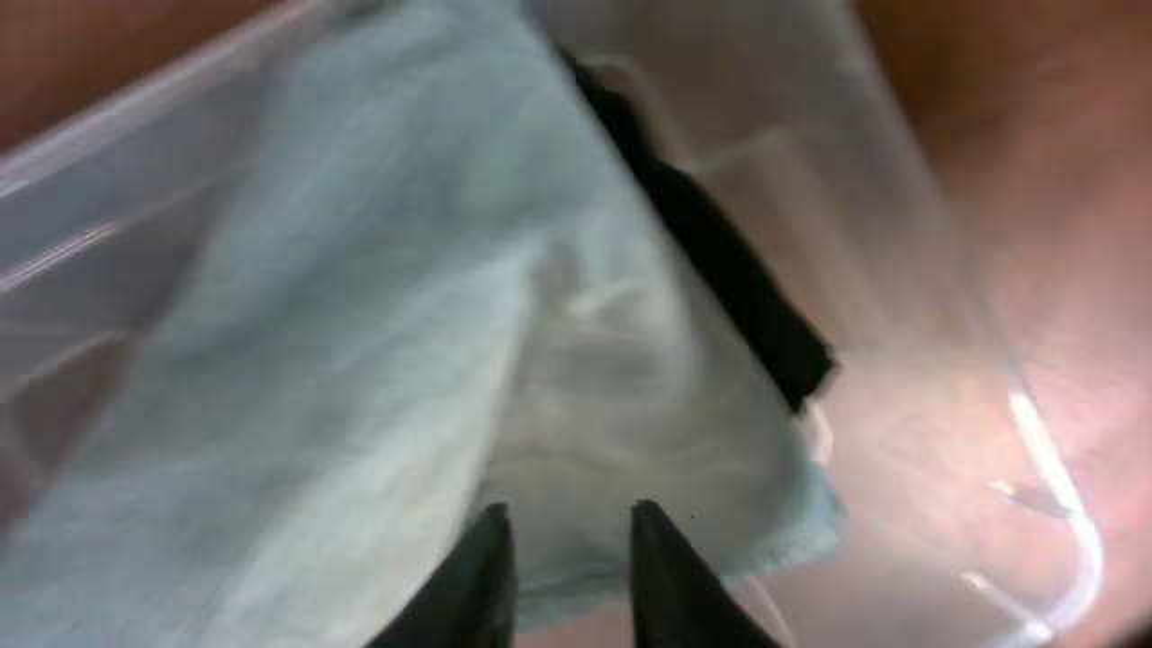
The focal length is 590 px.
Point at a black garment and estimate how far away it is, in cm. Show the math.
Location: (720, 270)
Opposite edges: (674, 236), (717, 206)
Apparent span = √((717 - 674)² + (236 - 206)²) = 52 px
True span ≈ 2.2 cm
Distance = focal length × true span / apparent span = 590 × 2.2 / 52 = 25.0 cm
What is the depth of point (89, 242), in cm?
27.7
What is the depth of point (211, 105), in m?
0.28
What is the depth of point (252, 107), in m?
0.28
